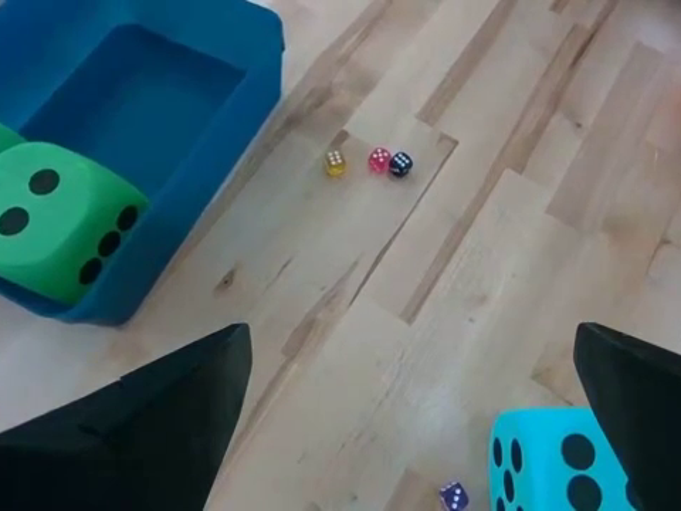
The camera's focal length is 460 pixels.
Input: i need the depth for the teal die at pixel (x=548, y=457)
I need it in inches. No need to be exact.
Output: 9
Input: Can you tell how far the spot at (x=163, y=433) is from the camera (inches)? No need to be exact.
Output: 3
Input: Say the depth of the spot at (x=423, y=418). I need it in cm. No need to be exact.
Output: 30
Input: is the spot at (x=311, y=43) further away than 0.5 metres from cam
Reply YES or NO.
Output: NO.
